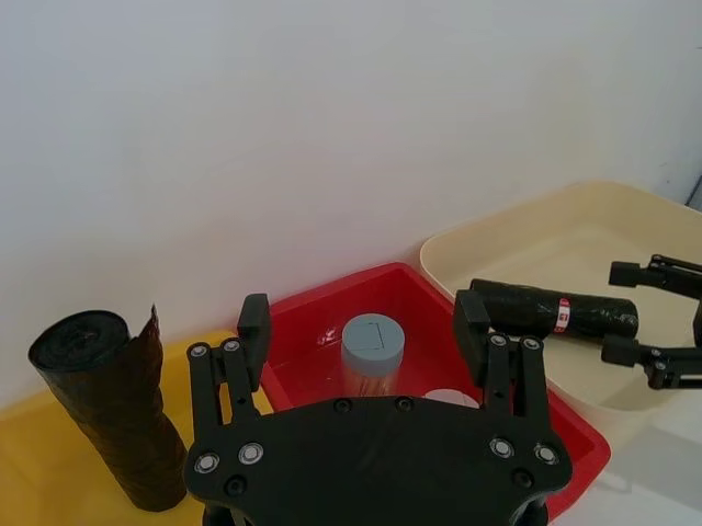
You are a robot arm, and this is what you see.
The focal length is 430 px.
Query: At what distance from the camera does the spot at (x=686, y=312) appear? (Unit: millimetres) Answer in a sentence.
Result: The range from the camera to the spot at (x=686, y=312) is 504 millimetres.
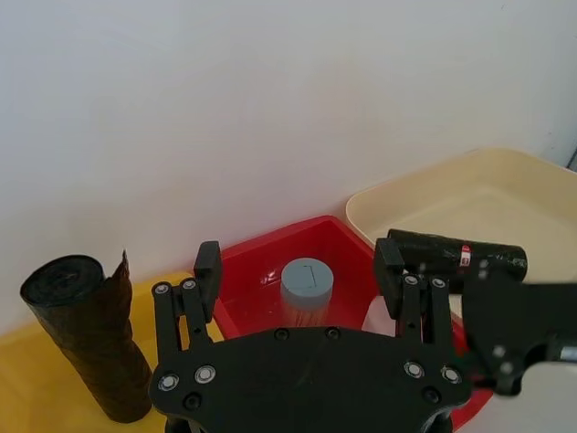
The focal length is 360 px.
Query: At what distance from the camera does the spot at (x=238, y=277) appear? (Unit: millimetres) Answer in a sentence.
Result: The range from the camera to the spot at (x=238, y=277) is 414 millimetres.
